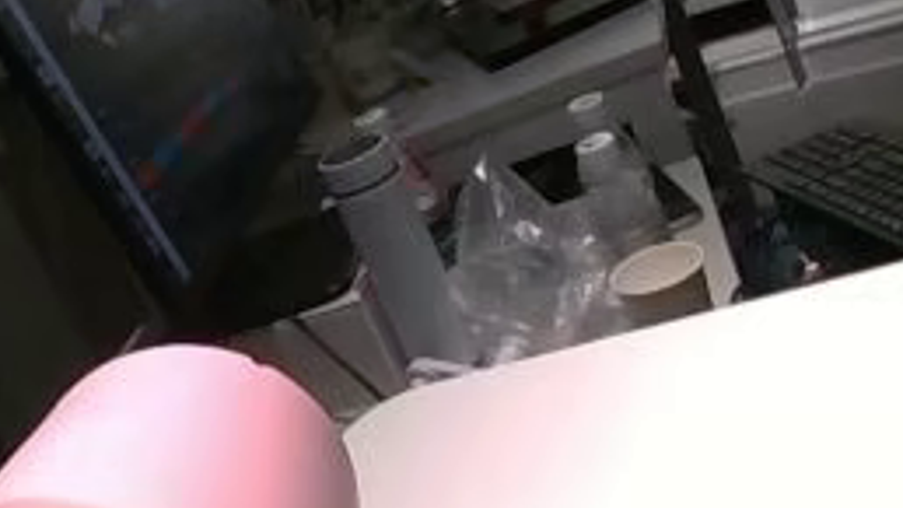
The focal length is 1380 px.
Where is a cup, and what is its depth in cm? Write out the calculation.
Pixel: (656, 282)
Edges: (619, 293), (700, 273)
Apparent span = √((700 − 619)² + (293 − 273)²) = 83 px
Actual span ≈ 6.1 cm
Depth = focal length × actual span / apparent span = 1380 × 6.1 / 83 = 101.4 cm
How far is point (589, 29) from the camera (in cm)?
161.5
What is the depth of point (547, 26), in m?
1.631
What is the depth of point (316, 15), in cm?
222.4
